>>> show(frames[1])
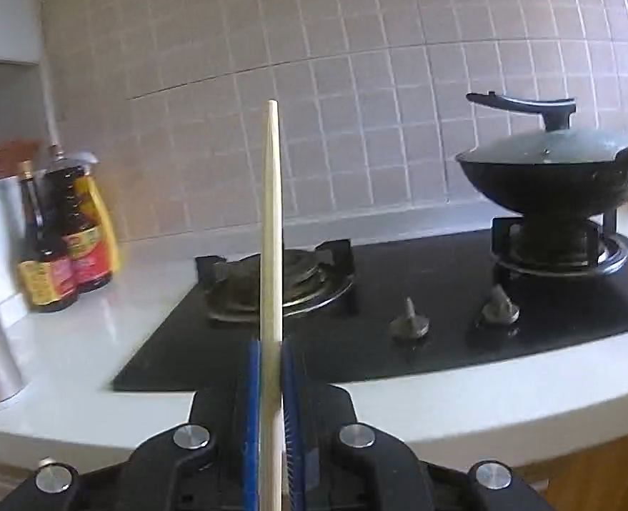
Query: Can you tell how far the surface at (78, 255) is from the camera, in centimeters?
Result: 73.0 centimetres
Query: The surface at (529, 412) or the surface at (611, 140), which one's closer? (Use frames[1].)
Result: the surface at (529, 412)
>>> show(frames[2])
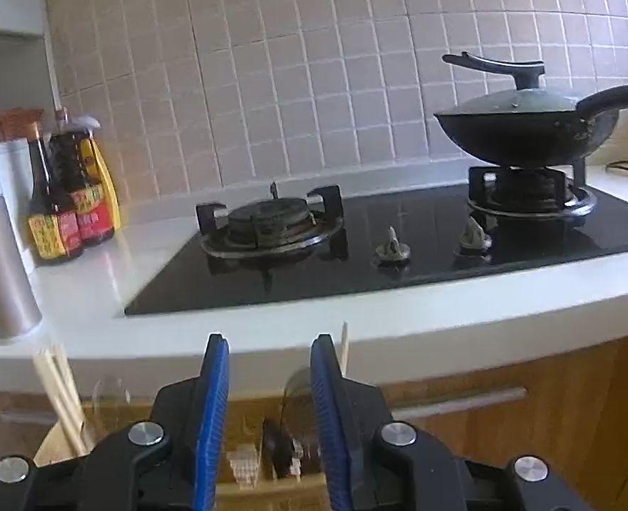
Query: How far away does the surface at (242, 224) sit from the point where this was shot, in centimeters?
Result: 64.4 centimetres
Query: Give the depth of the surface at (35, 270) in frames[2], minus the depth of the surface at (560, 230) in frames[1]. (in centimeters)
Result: 16.3 centimetres
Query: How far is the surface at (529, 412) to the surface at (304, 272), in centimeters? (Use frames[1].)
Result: 35.3 centimetres
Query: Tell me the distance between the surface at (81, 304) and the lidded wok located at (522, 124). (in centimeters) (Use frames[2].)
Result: 62.2 centimetres
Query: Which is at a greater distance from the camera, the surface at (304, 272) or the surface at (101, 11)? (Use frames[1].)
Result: the surface at (101, 11)
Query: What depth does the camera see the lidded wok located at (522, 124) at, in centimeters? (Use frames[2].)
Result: 50.4 centimetres
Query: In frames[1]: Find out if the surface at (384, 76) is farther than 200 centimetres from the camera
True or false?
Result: false
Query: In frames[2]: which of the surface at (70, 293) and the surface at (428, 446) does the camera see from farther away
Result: the surface at (70, 293)
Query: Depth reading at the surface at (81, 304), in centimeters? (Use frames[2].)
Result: 52.1 centimetres
